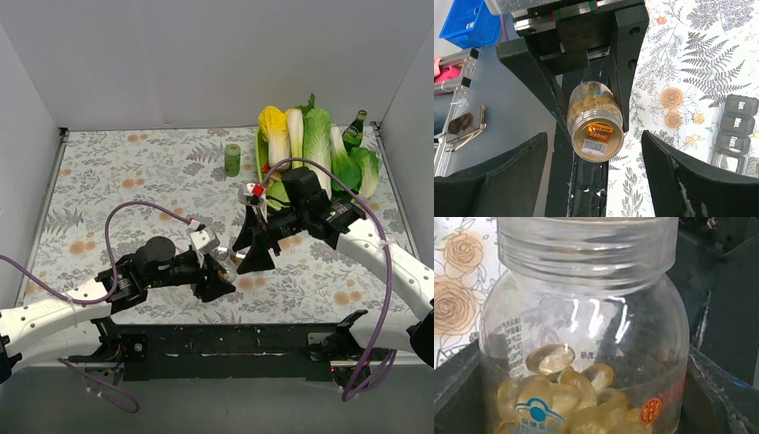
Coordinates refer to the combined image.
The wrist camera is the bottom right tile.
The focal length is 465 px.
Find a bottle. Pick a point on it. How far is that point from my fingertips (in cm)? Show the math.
Where the fingertips would meet: pixel (583, 345), depth ≈ 14.9 cm
Bottle: pixel (579, 298), depth ≈ 9.2 cm
Forward = object depth - fingertip depth = 9.2 - 14.9 = -5.7 cm
Right of the fingertips ≈ 0.0 cm
Down from the fingertips ≈ -1.6 cm
Total distance = √(forward² + right² + down²) = √((-5.7)² + 0.0² + (-1.6)²) = 5.9 cm
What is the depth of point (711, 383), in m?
0.099
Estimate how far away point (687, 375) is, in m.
0.110
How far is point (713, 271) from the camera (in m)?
0.394
